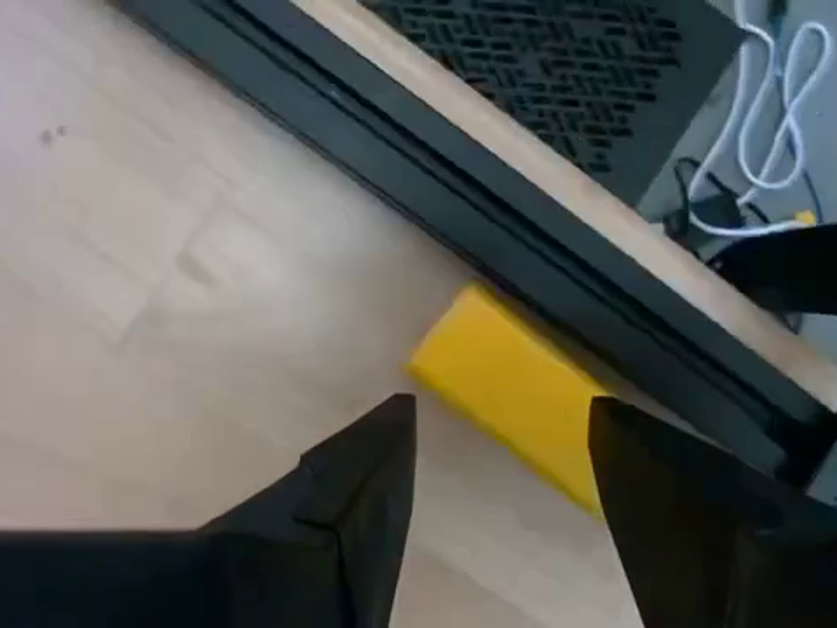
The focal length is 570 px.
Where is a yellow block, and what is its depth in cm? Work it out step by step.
Pixel: (494, 367)
Endpoints: (500, 440), (565, 360)
Apparent size = sqrt((565 - 500)^2 + (440 - 360)^2) = 103 px
Actual size: about 2.2 cm
Distance from the camera = focal length * actual size / apparent size = 570 * 2.2 / 103 = 12.2 cm
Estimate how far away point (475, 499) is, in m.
0.14
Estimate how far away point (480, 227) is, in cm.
12.3
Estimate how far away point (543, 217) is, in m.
0.12
